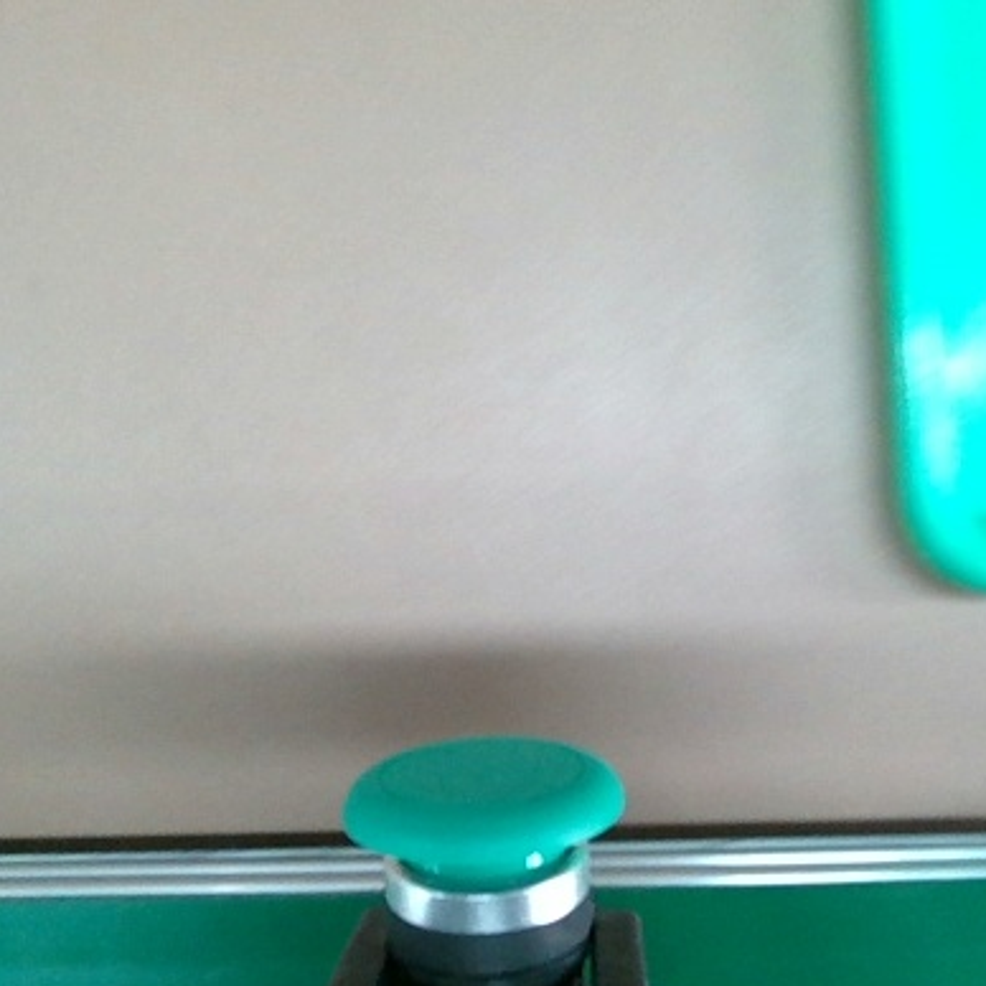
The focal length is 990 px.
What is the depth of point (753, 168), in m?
0.271
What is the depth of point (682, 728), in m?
0.285
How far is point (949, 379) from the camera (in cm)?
26.9
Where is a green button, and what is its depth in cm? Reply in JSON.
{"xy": [481, 811], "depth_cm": 13.7}
